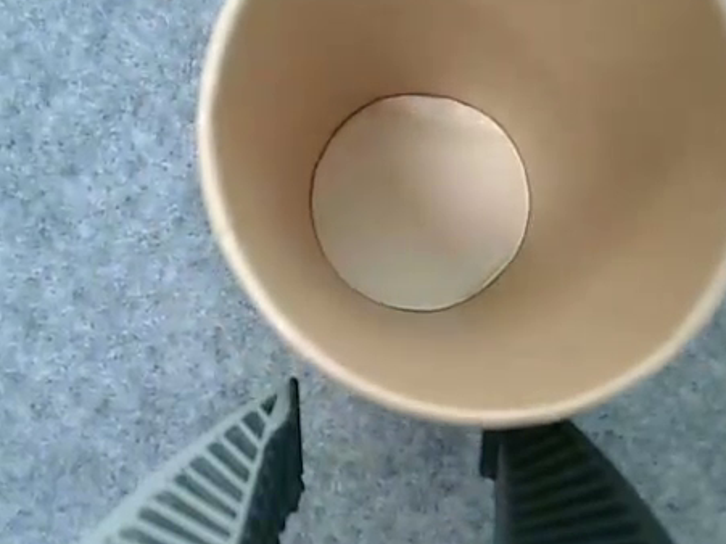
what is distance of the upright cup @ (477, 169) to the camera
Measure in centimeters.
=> 17.7 centimeters
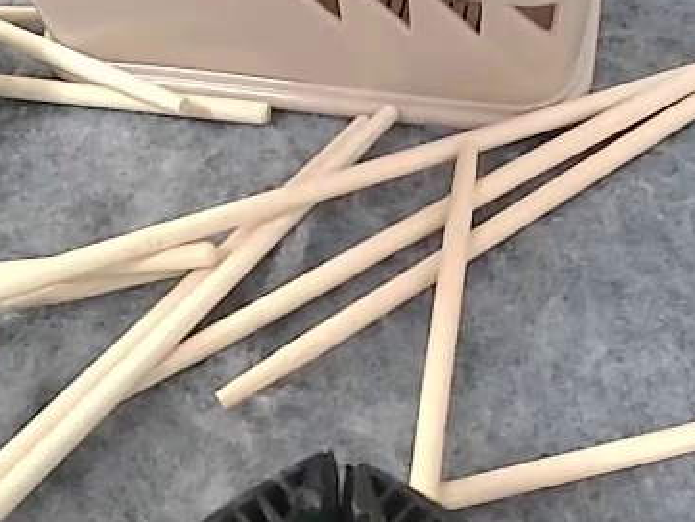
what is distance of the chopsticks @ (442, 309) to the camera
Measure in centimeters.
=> 18.5 centimeters
